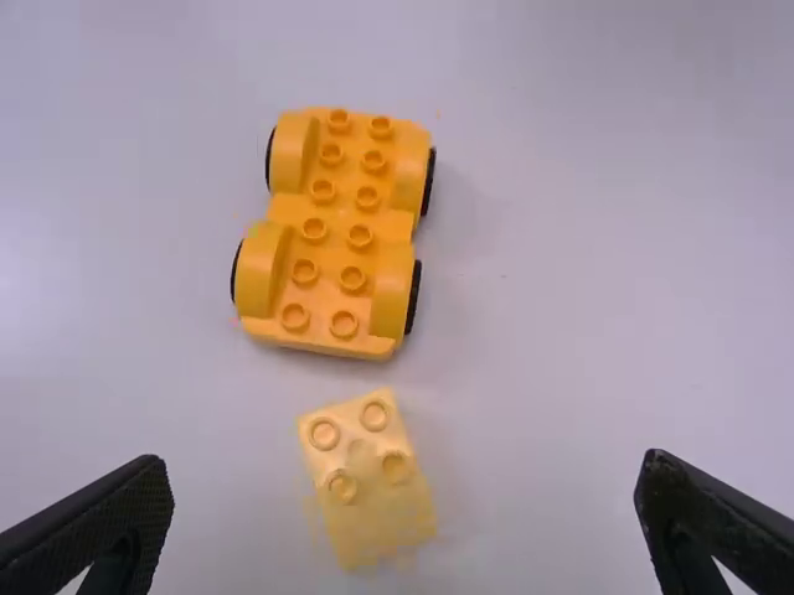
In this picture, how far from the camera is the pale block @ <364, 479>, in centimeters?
14.7

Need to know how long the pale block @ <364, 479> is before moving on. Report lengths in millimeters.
52

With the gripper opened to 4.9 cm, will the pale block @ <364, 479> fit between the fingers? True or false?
True

